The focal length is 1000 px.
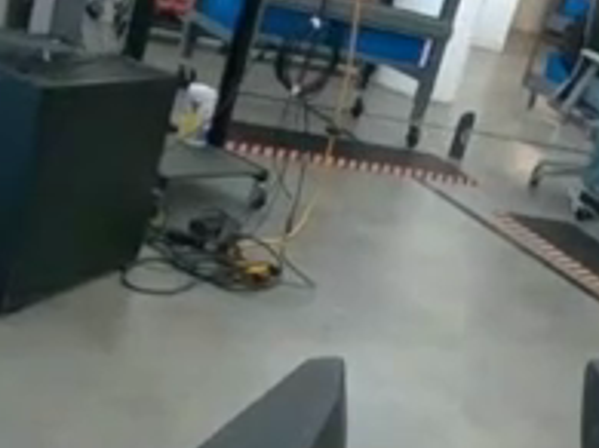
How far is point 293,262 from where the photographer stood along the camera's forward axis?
10.936 ft

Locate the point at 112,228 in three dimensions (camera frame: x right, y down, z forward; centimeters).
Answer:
(-50.0, 1.3, 274.7)

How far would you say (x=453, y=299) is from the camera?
3.420 meters

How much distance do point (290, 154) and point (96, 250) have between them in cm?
183.0

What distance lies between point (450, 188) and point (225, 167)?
1.508 metres

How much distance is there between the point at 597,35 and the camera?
4.955m

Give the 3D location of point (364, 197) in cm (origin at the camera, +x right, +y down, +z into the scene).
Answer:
(28.6, -11.2, 428.0)

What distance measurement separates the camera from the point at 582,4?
231.51 inches

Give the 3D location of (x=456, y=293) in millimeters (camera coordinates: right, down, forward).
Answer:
(555, 242, 3464)

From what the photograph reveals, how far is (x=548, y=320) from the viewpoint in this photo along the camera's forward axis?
3.457 meters

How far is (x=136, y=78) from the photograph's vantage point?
2563mm

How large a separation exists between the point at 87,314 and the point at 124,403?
0.423 meters

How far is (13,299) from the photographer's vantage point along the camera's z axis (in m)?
2.440

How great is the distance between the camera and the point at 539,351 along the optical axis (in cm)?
315.7

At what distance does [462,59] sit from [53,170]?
152.92 inches

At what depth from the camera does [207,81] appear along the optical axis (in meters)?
4.043
